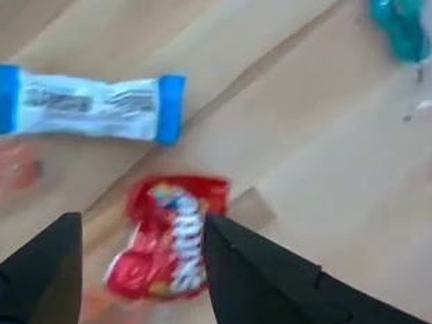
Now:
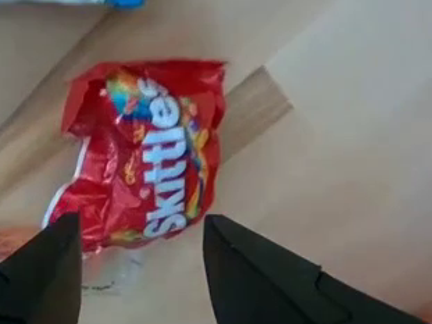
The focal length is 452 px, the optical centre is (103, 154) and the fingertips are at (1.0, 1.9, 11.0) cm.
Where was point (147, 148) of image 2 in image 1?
[175, 227]
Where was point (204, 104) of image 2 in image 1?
[215, 204]
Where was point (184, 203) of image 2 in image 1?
[199, 267]
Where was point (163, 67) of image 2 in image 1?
[188, 180]
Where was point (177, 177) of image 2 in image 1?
[194, 247]
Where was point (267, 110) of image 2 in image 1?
[258, 215]
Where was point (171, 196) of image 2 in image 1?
[190, 261]
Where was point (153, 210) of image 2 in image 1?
[177, 270]
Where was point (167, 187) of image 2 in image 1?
[187, 254]
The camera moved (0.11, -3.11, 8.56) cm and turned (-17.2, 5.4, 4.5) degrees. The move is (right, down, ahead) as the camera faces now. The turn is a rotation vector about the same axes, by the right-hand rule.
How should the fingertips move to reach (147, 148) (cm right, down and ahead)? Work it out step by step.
Same point in image 1: (175, 227)
Lens distortion: small
With the camera's turn undone = (175, 227) rotated by (17.2, -5.4, -4.5) degrees = (132, 86)
Parallax in y = 86 - 148 = -62 px
Pixels from centre = 86 - 154 = -68 px
Depth = (focal length × move down - pixels from centre × move ahead) / parallax = (452 × (-3.11) - (-68) × 8.56) / (-62) = (-1405.72 - (-582.08)) / (-62) = -823.64 / (-62) = 13.3 cm
Right of the camera = (x - centre x) × depth / focal length = (147 - 103) × 13.3 / 452 = 1.3 cm
Down from the camera = (y - centre y) × depth / focal length = (148 - 154) × 13.3 / 452 = -0.2 cm
From the fingertips = (right, down, depth) - fingertips = (1.3, -0.2, 13.3) - (1.0, 1.9, 11.0) = (0.3, -2.1, 2.3) cm
Is that point where the fingertips would close? no
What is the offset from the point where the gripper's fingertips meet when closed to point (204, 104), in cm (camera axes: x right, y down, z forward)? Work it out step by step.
Same point in image 1: (215, 204)
Lens distortion: small
With the camera's turn undone = (215, 204) rotated by (17.2, -5.4, -4.5) degrees = (170, 60)
Parallax in y = 60 - 104 = -44 px
Pixels from centre = 60 - 154 = -94 px
Depth = (focal length × move down - pixels from centre × move ahead) / parallax = (452 × (-3.11) - (-94) × 8.56) / (-44) = (-1405.72 - (-804.64)) / (-44) = -601.08 / (-44) = 13.7 cm
Right of the camera = (x - centre x) × depth / focal length = (204 - 103) × 13.7 / 452 = 3.1 cm
Down from the camera = (y - centre y) × depth / focal length = (104 - 154) × 13.7 / 452 = -1.5 cm
From the fingertips = (right, down, depth) - fingertips = (3.1, -1.5, 13.7) - (1.0, 1.9, 11.0) = (2.1, -3.4, 2.7) cm
Is that point where the fingertips would close? no
